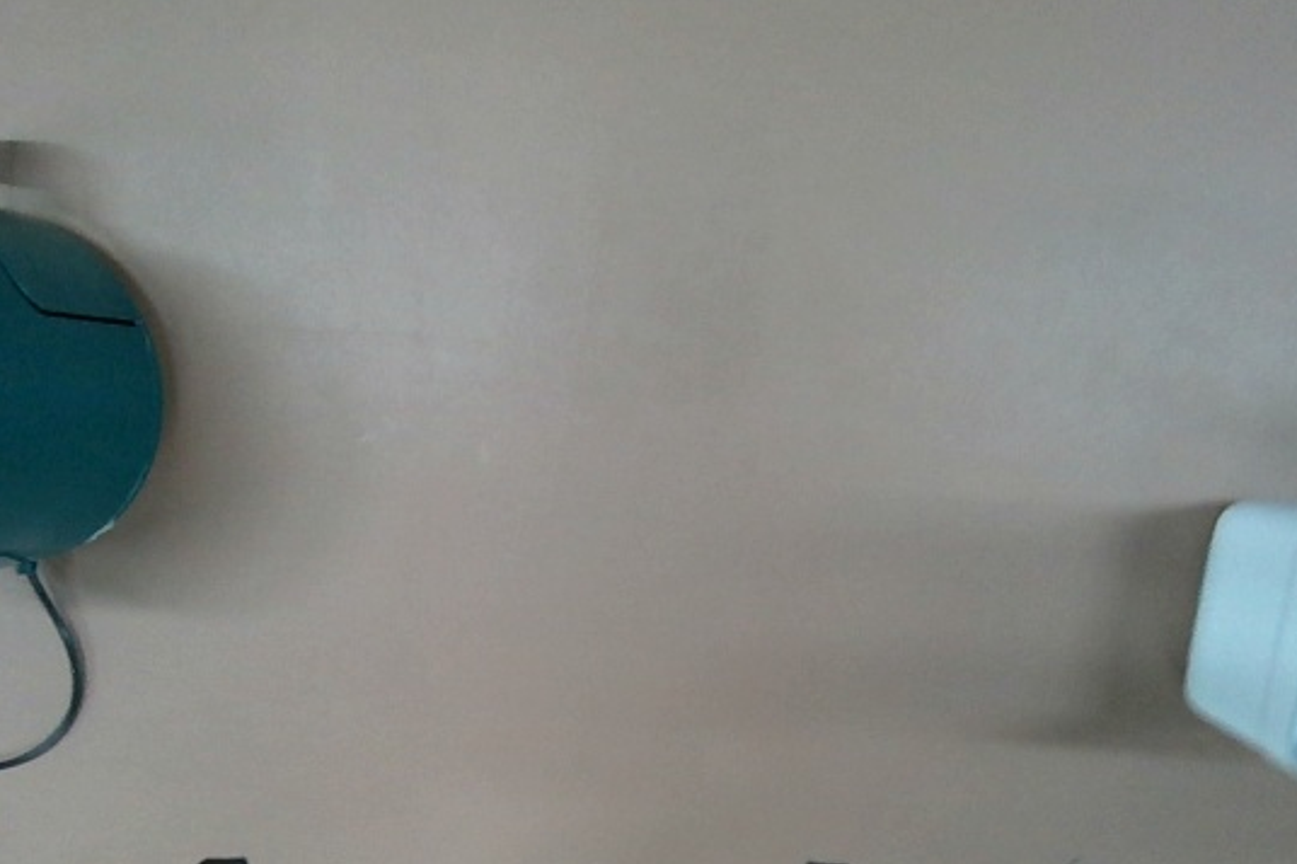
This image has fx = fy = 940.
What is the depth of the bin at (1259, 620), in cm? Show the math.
Actual size ~ 14.8 cm
Opposite edges: (1267, 504), (1267, 758)
Apparent size = 758 - 504 = 254 px
Distance = focal length * actual size / apparent size = 940 * 14.8 / 254 = 54.8 cm
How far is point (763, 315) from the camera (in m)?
0.598
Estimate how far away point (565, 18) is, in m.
0.576
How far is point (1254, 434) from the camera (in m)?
0.587
